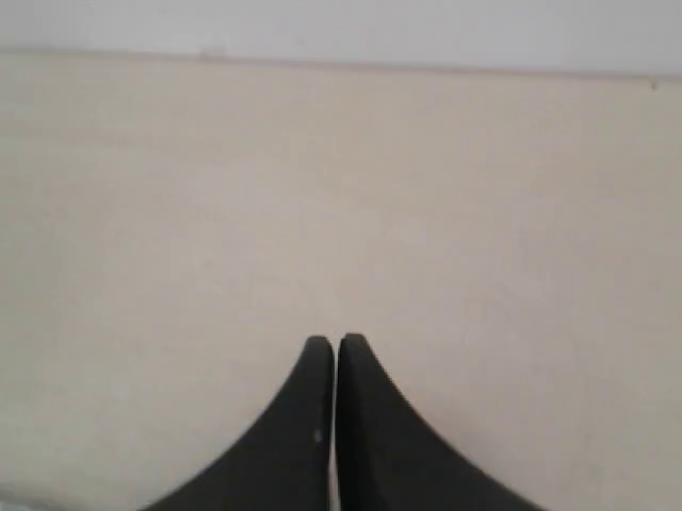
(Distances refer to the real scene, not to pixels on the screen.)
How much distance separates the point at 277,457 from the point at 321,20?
232mm

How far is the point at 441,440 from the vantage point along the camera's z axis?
0.255 feet

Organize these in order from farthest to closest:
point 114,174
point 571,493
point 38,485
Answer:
point 114,174 → point 38,485 → point 571,493

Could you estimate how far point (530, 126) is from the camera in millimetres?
243

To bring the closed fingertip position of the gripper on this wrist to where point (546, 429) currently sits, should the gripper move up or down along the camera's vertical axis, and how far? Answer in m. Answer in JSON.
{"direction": "down", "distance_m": 0.039}

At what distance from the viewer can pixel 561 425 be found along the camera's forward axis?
0.627ft

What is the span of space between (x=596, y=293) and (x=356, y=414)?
0.157 meters

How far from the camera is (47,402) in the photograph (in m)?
0.247

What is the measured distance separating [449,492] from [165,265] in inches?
8.79

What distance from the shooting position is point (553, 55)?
0.803ft

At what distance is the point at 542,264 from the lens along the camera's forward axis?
8.51 inches

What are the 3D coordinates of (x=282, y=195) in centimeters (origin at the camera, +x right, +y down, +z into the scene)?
(-2.8, -1.9, 26.2)

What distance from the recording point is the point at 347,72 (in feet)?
0.928

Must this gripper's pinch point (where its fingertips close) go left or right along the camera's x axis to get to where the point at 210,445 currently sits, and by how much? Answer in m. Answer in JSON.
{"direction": "left", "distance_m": 0.053}

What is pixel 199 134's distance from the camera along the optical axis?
0.956ft

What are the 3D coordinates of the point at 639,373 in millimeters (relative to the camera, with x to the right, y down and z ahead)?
(109, 51, 192)

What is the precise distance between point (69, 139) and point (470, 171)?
0.766 ft

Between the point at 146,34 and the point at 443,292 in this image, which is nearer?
the point at 443,292

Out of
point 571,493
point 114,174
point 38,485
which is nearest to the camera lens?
point 571,493

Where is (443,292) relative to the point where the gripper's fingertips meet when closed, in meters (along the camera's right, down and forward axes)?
(0.045, -0.007, 0.102)

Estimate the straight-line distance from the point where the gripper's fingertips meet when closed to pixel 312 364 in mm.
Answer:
22

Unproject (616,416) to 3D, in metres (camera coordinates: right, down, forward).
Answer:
(0.098, 0.065, 0.188)

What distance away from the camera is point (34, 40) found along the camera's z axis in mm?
343

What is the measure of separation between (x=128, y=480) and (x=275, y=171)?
154mm

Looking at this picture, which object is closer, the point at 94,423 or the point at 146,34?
the point at 94,423

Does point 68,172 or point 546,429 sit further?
point 68,172

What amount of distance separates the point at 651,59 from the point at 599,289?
0.108 meters
